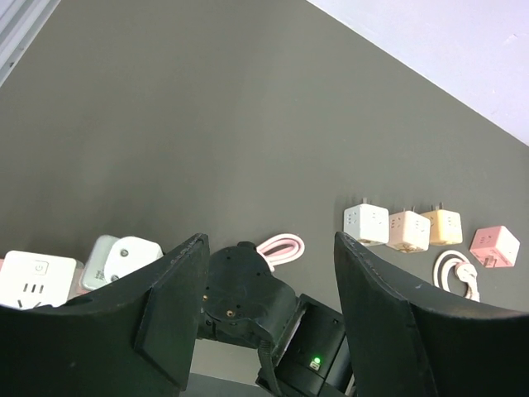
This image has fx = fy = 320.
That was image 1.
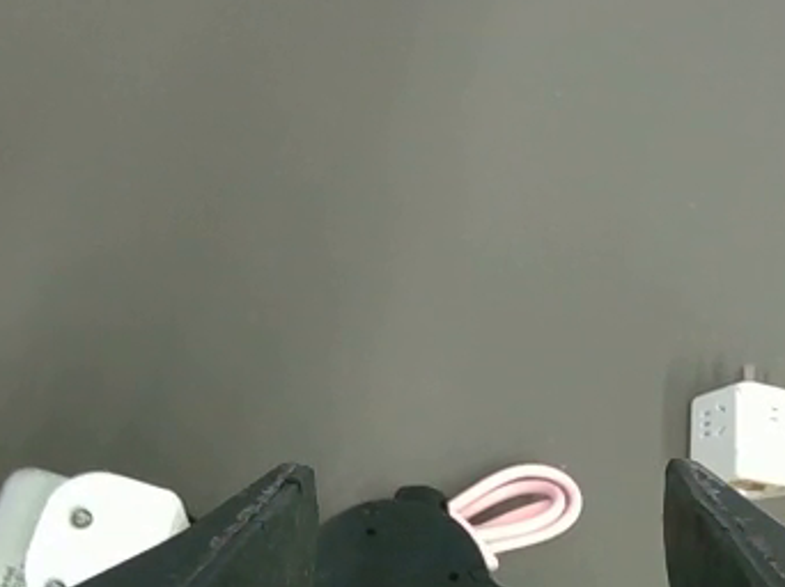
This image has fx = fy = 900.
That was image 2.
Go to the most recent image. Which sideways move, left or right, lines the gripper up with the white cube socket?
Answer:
Right
